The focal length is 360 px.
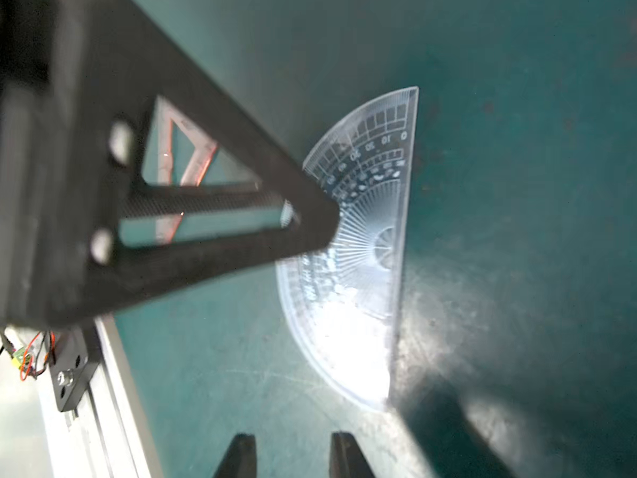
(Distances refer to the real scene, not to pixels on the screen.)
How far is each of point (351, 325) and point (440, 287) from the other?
35 millimetres

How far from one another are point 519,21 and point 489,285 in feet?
0.237

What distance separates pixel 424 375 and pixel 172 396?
141 mm

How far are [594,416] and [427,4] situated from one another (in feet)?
0.411

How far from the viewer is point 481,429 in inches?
4.30

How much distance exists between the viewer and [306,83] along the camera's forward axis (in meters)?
0.157

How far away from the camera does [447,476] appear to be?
112 millimetres

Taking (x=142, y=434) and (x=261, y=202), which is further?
(x=142, y=434)

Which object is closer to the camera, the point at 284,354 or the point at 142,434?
the point at 284,354

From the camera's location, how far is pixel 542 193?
4.11 inches

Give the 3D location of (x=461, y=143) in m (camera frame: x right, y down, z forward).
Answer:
(0.044, -0.027, 0.120)

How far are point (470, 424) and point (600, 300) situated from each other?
0.047 m

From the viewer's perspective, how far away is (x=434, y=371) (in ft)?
0.388

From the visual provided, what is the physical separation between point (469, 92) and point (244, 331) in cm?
12.4

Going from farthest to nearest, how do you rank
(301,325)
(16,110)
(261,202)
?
(301,325), (261,202), (16,110)

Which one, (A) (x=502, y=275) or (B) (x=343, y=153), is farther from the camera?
(B) (x=343, y=153)

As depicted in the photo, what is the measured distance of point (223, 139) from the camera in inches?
3.68

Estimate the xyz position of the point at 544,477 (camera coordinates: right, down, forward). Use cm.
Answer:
(5.9, 6.0, 10.0)

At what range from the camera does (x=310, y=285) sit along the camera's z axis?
14.9 centimetres

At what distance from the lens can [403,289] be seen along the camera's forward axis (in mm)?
127

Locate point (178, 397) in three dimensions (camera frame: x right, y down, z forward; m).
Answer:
(-0.078, 0.081, 0.186)

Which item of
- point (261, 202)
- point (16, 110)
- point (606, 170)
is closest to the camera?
point (16, 110)

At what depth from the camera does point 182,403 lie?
0.600ft
